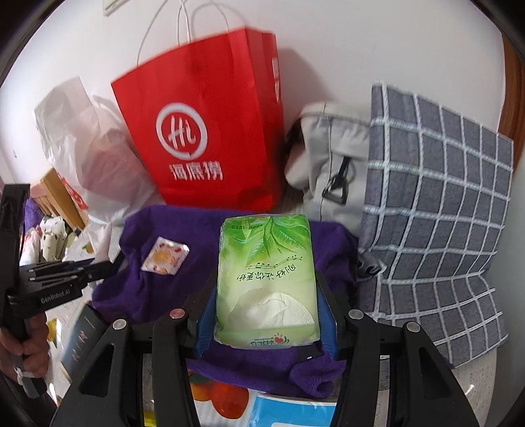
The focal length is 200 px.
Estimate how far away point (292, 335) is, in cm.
8.4
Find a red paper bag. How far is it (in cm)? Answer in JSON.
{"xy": [210, 131], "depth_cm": 22.8}
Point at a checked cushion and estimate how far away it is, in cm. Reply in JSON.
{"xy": [436, 204], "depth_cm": 15.6}
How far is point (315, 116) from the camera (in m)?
0.211
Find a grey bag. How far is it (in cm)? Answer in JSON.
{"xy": [331, 158], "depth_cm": 23.5}
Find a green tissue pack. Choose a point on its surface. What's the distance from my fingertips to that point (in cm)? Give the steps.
Where the fingertips would meet: at (268, 279), depth ~ 12.9 cm
Green tissue pack: at (266, 282), depth ~ 9.5 cm
Ahead = object depth - fingertip depth = 9.5 - 12.9 = -3.4 cm
Right of the fingertips ~ -0.1 cm
Down from the fingertips ~ -0.8 cm
Total distance = sqrt(ahead**2 + right**2 + down**2) = sqrt((-3.4)**2 + (-0.1)**2 + (-0.8)**2) = 3.5 cm
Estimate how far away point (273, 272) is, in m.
0.099
